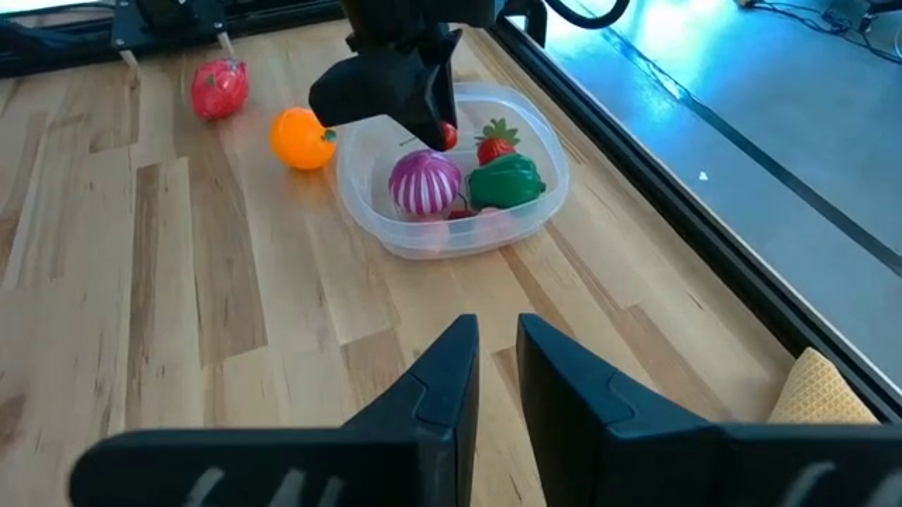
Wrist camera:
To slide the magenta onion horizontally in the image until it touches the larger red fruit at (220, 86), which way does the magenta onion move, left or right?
left
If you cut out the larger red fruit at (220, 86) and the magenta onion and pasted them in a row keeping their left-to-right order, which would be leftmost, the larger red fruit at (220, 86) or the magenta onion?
the larger red fruit
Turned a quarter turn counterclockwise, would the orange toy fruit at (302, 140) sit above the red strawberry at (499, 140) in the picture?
no
